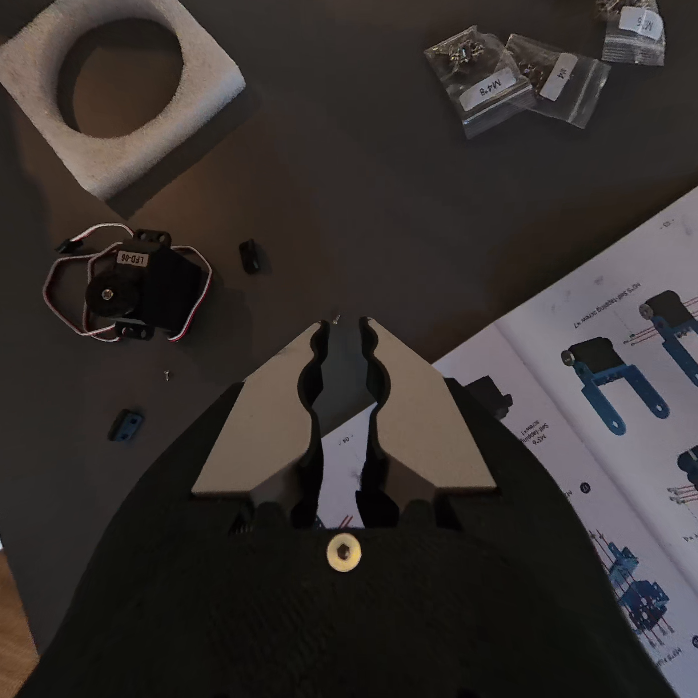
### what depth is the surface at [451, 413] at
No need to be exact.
8 centimeters.

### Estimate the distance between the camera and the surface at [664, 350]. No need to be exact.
15 centimeters.

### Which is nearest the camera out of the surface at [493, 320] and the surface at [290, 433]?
The surface at [290, 433].

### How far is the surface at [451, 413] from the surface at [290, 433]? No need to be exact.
4 centimeters.

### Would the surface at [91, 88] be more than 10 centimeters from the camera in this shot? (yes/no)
Yes.

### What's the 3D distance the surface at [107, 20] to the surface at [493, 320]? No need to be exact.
31 centimeters.

